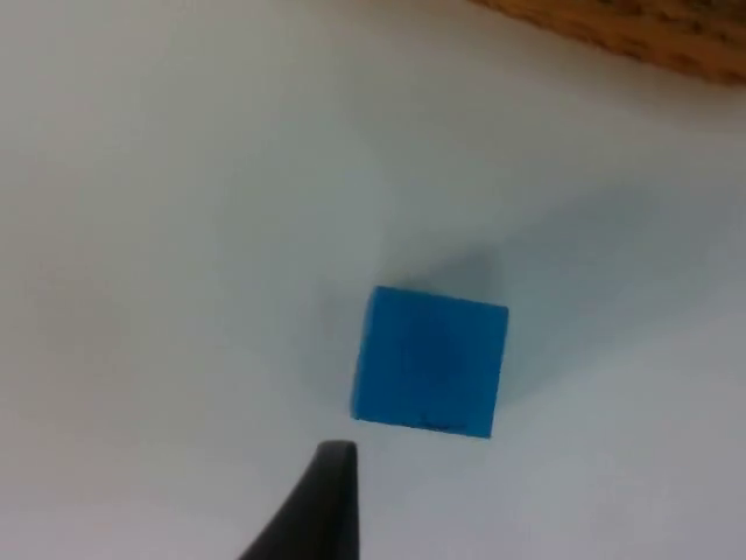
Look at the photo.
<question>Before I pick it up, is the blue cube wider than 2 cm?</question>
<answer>yes</answer>
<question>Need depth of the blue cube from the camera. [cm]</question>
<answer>25.7</answer>
